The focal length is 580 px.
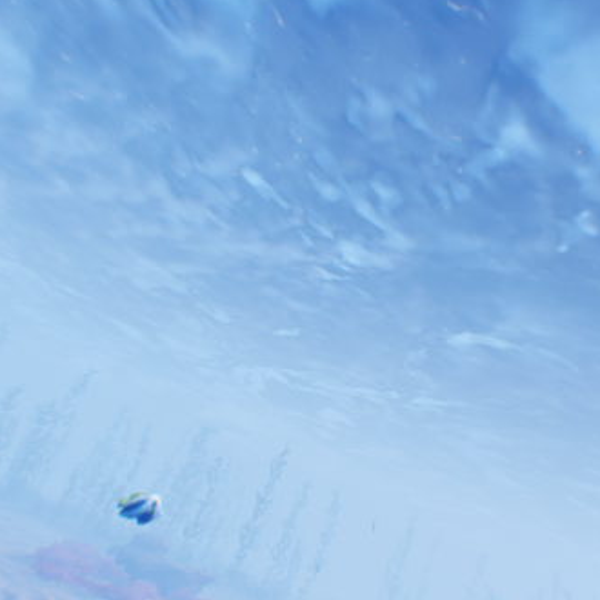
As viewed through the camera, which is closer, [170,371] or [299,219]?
[299,219]

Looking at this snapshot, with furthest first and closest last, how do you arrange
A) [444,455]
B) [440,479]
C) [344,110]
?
[440,479], [444,455], [344,110]

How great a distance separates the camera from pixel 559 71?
10787 millimetres

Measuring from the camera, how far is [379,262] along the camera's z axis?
19707mm

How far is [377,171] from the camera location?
15.5 meters

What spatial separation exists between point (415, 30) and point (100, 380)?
69374mm

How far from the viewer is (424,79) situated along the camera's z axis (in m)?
12.2

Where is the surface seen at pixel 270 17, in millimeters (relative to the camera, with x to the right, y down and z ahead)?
(-544, -5689, 12564)

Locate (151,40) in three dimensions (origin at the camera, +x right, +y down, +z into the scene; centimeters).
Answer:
(-341, -601, 1470)

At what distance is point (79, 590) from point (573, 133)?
57.6 feet

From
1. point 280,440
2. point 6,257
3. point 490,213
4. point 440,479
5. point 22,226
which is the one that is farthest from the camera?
point 280,440

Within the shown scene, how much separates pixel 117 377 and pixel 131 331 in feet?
82.1

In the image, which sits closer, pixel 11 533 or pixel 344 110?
pixel 344 110

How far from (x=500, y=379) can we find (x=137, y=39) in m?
18.5

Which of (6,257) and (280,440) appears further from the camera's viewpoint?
(280,440)

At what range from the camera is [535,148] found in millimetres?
12569

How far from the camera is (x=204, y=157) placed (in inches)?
720

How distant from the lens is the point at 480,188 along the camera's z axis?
47.2 feet

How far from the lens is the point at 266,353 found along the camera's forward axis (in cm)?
3480

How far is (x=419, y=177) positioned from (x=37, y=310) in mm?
41306

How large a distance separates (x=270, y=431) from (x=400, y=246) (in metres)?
46.0

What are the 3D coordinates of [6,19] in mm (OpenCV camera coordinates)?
(-7393, -7051, 16274)

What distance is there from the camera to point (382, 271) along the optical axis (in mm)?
20168
